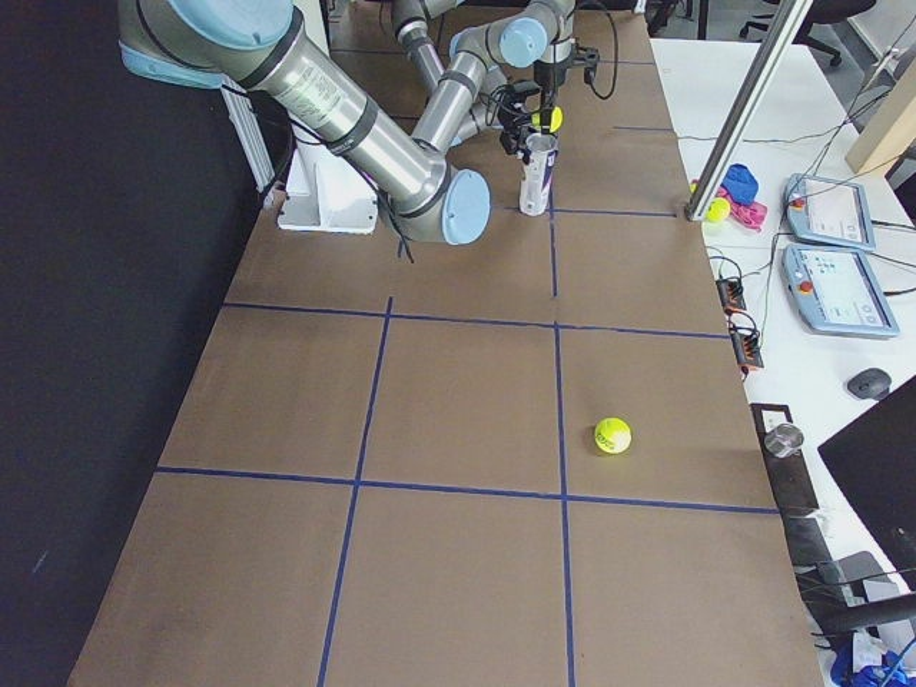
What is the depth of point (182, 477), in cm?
103.0
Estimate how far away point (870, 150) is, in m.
1.660
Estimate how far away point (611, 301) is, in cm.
128.4
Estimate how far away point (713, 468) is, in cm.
104.0
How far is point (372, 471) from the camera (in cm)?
103.4
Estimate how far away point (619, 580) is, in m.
0.925
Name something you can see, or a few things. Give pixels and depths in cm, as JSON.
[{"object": "yellow tennis ball", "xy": [613, 434], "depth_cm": 101.4}, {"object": "black computer mouse", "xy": [870, 382], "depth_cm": 124.5}, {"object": "silver metal cup", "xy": [783, 440], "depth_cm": 108.8}, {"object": "blue cloth", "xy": [739, 181], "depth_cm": 168.1}, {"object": "aluminium frame post", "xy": [775, 53], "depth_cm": 105.9}]
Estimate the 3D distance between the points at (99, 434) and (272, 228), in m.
0.664
